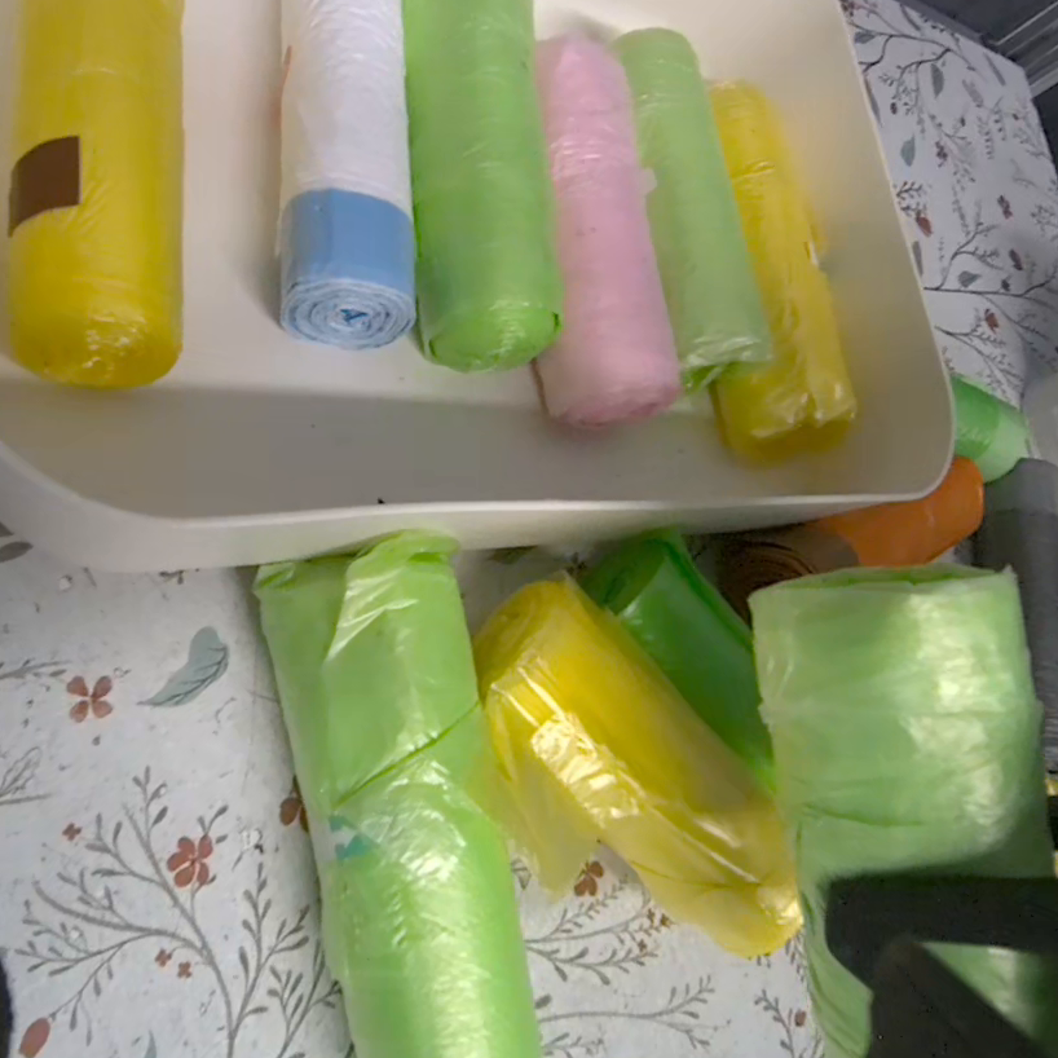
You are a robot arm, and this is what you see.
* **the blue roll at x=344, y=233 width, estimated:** 4.0 cm
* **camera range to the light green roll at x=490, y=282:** 28.0 cm
